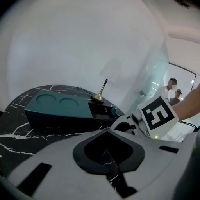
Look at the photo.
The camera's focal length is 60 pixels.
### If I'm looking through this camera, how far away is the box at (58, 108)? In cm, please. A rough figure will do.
~19 centimeters.

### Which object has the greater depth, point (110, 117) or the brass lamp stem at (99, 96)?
The brass lamp stem at (99, 96).

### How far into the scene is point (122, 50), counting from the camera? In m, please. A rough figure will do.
~0.54 meters.

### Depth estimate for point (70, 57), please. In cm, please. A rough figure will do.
~45 centimeters.

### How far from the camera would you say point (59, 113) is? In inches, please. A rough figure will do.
~7 inches.

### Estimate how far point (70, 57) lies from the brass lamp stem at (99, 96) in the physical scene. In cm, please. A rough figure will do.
~45 centimeters.

